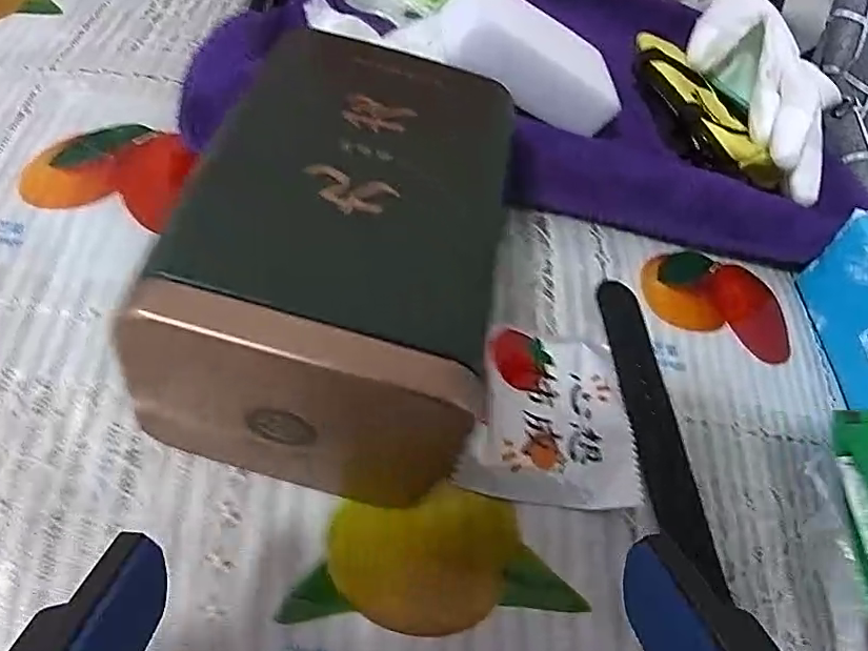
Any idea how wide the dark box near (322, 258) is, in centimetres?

7.5 centimetres

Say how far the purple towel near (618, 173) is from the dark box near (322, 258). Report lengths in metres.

0.150 metres

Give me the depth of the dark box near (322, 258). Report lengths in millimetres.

136 millimetres

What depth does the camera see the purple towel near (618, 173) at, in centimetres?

23.3 centimetres

